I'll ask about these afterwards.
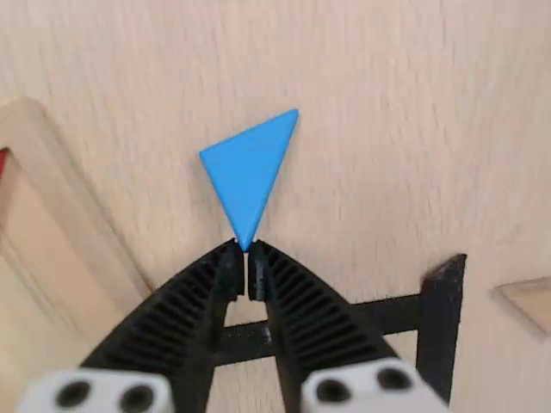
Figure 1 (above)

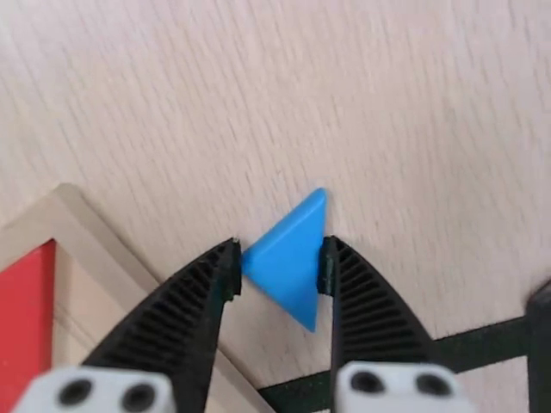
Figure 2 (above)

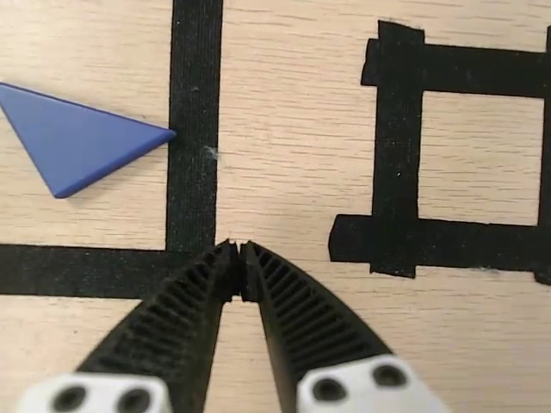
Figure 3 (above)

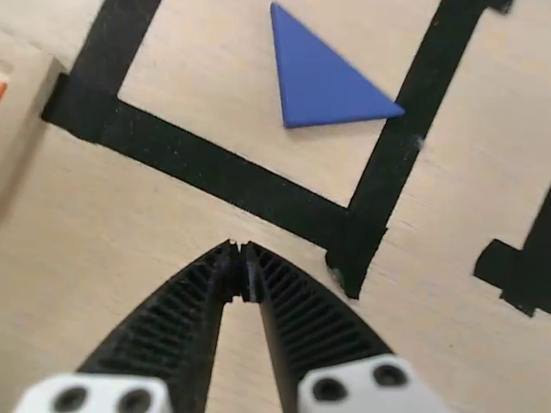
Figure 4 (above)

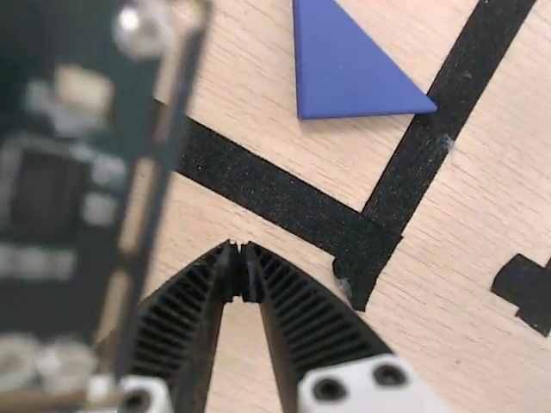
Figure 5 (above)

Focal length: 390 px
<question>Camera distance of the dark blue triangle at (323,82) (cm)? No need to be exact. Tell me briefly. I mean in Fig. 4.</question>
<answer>Approximately 15 cm.</answer>
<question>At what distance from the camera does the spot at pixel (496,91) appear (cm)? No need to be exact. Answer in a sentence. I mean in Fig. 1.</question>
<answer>It's 14 cm away.</answer>
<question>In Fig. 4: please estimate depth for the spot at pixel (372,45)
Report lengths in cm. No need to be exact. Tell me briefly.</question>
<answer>Estimated at 16 cm.</answer>
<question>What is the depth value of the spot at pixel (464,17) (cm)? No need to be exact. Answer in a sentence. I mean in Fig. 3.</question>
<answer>That's 16 cm.</answer>
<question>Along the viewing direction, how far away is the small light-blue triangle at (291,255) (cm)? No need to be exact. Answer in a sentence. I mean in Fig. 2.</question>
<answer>It's about 12 cm away.</answer>
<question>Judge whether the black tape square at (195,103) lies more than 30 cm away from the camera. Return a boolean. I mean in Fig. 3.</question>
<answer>false</answer>
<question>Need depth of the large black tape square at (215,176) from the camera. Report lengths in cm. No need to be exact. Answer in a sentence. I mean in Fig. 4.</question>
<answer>I'd say 15 cm.</answer>
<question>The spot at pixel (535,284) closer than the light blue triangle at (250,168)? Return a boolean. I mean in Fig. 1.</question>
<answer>false</answer>
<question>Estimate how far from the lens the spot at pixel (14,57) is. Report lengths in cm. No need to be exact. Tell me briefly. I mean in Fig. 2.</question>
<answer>10 cm or so.</answer>
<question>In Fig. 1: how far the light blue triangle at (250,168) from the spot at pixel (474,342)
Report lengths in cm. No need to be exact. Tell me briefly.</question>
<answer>roughly 14 cm</answer>
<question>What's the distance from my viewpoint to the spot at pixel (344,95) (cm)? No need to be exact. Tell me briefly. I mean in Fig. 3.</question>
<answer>15 cm.</answer>
